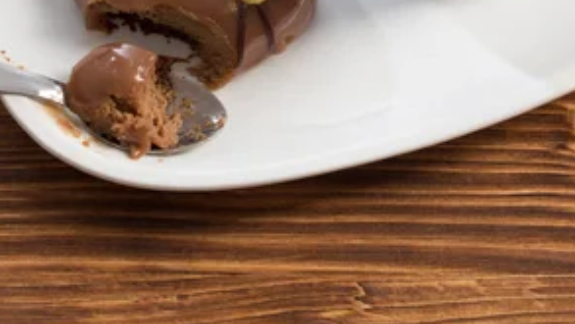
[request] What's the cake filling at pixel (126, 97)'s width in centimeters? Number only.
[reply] 4
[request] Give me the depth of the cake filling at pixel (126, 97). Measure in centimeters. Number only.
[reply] 50
